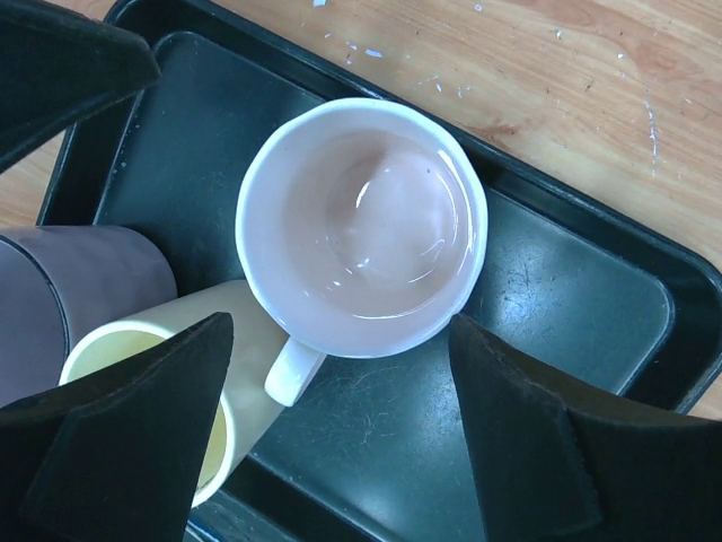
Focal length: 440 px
Say whether the black rectangular tray at (588,290) is left of the gripper.

no

You're trying to reach the purple cup at (71,279). Move left or right?

left

Approach-axis distance from fingertips to the purple cup at (71,279), please. (in cm) Leave out the unit.

3.8

How far must you still advance to be level with the black rectangular tray at (588,290) in cm? Leave out the unit.

5.0

